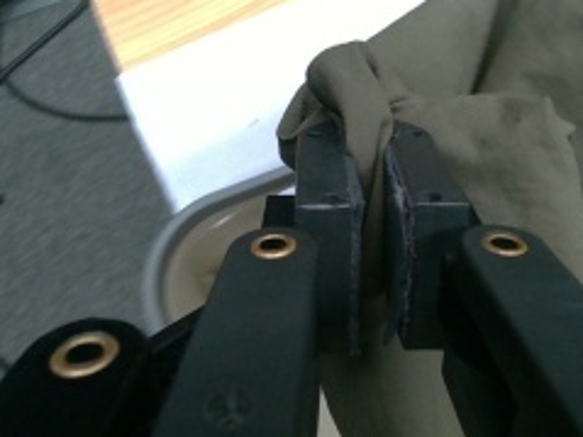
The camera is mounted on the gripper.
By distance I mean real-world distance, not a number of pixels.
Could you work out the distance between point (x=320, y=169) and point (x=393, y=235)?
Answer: 1.9cm.
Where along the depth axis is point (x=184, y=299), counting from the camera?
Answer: 21.5cm.
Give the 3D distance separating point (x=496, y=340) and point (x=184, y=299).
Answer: 16.5cm.
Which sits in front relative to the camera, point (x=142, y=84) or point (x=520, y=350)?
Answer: Point (x=520, y=350).
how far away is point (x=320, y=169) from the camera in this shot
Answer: 10.0cm.
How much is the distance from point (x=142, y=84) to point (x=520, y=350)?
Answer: 31.3cm.
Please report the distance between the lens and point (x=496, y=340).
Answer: 6.5cm.
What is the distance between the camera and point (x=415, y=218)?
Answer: 8.5cm.
